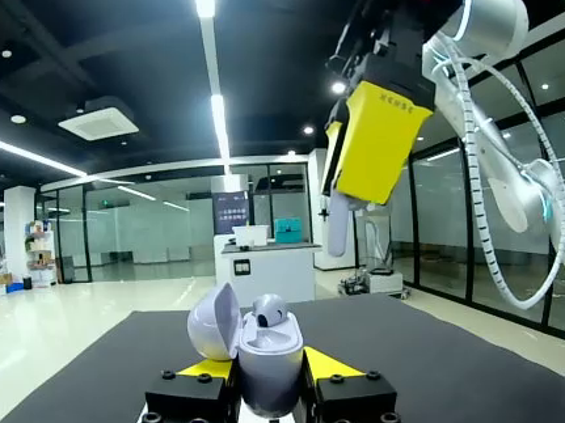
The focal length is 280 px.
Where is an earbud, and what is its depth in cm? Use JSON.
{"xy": [268, 308], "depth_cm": 10.9}
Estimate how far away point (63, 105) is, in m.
2.383
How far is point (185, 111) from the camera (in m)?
3.401
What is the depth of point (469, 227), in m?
2.346
